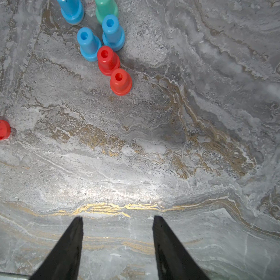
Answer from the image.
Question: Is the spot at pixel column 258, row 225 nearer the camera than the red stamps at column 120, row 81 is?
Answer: no

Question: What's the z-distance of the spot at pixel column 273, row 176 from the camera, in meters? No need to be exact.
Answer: Around 0.21 meters.

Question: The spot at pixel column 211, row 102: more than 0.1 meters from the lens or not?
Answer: yes

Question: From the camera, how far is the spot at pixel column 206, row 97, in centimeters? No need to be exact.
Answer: Roughly 20 centimeters.

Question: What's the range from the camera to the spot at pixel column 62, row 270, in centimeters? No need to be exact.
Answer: 6 centimeters or so.

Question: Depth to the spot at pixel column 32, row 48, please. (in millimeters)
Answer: Approximately 186 millimeters.

